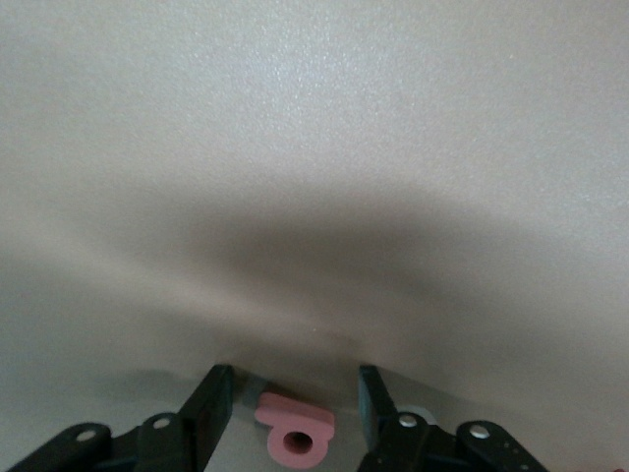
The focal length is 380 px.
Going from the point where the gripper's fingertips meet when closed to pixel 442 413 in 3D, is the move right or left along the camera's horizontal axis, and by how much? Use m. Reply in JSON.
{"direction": "right", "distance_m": 0.062}

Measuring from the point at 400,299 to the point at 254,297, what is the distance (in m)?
0.056

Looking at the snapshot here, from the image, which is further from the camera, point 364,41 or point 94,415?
point 94,415

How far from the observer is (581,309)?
145mm

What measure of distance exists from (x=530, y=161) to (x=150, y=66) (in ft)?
0.443

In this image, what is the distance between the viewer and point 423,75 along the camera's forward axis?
5.01 inches

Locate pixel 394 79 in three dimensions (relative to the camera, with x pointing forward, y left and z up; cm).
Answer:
(12.8, -2.6, 5.4)

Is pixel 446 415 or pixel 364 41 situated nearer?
pixel 364 41

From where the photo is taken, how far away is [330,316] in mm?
147

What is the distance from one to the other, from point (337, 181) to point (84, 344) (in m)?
0.120

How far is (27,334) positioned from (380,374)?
0.142 metres

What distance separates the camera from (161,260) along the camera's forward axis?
5.63 inches

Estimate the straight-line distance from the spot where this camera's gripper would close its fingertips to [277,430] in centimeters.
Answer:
2.0

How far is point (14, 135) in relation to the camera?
13.3 cm

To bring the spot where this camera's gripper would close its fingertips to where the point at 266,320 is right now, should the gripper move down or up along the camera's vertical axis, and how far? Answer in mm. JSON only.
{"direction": "up", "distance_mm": 31}

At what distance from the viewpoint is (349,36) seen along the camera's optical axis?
0.410ft

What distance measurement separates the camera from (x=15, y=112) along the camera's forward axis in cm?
13.1

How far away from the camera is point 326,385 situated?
154mm

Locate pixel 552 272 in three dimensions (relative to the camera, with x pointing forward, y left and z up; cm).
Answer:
(14.2, -8.9, -1.2)

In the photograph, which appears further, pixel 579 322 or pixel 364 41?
pixel 579 322

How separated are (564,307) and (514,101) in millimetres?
80

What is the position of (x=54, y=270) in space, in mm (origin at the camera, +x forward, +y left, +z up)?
(144, 101, -12)

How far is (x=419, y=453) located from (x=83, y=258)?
0.436 ft

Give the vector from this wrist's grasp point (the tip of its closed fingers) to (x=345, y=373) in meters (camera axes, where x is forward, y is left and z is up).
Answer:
(-0.011, -0.022, 0.009)

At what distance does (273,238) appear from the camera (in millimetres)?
141
